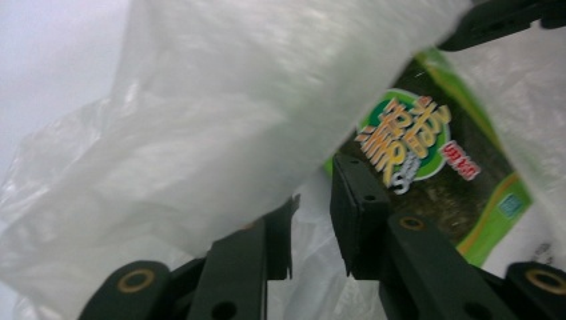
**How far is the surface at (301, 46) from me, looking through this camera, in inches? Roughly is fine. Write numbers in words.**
six inches

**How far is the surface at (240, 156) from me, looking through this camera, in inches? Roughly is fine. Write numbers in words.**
five inches

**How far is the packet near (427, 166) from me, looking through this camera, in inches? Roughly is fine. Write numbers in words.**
six inches

